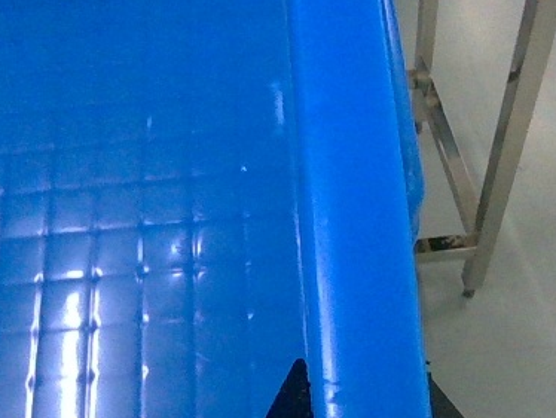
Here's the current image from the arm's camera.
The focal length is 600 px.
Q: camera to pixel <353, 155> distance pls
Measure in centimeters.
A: about 8.6cm
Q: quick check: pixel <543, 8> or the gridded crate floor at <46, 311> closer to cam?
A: the gridded crate floor at <46, 311>
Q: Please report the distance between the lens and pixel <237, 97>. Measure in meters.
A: about 0.278m
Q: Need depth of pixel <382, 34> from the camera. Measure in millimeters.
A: about 92mm
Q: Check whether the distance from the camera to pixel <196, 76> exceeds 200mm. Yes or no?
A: yes
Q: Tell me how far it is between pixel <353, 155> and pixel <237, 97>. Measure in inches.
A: about 7.8in
